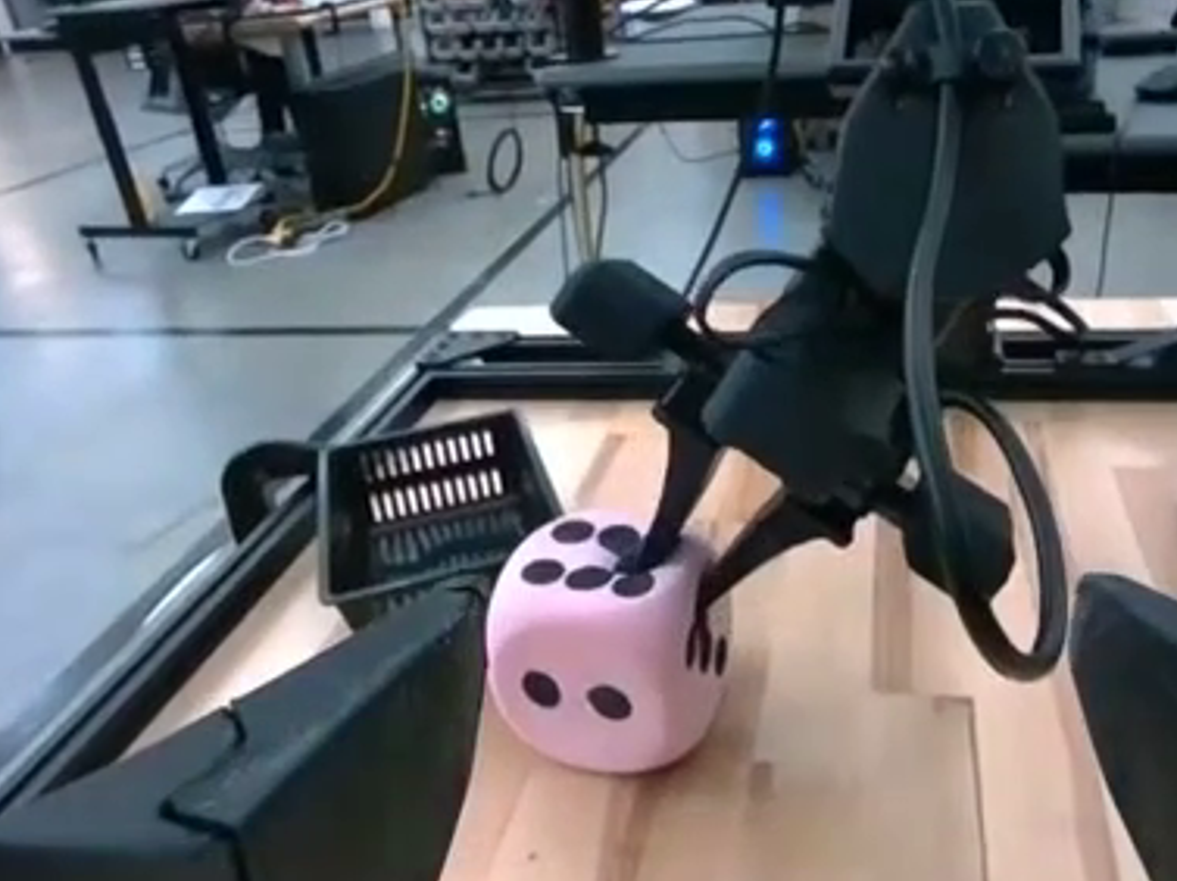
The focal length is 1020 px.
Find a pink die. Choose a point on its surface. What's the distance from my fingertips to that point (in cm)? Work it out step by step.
Where the fingertips would meet: at (787, 617), depth ≈ 11.0 cm
Pink die: at (604, 670), depth ≈ 37.6 cm
Forward = object depth - fingertip depth = 37.6 - 11.0 = 26.6 cm
Right of the fingertips ≈ -4.3 cm
Down from the fingertips ≈ 6.6 cm
Straight-line distance = √(forward² + right² + down²) = √(26.6² + (-4.3)² + 6.6²) = 27.7 cm
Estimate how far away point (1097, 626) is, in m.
0.101
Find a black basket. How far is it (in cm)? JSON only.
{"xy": [438, 495], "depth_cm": 57.2}
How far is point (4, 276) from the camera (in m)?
4.078
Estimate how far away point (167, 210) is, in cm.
434.4
